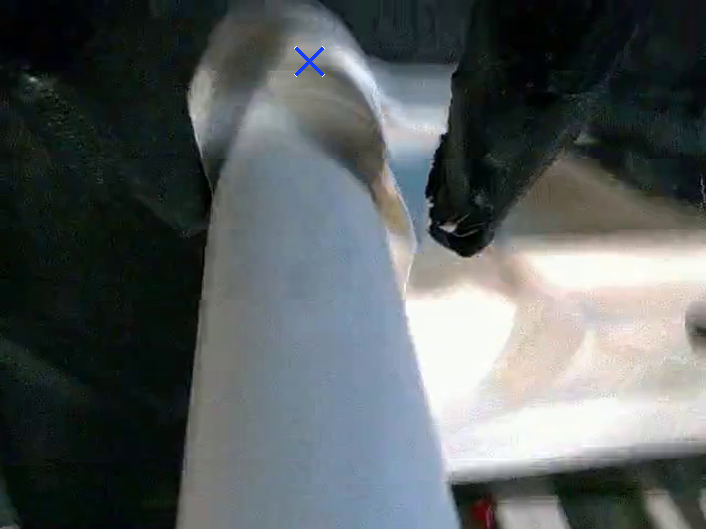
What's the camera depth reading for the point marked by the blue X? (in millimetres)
97
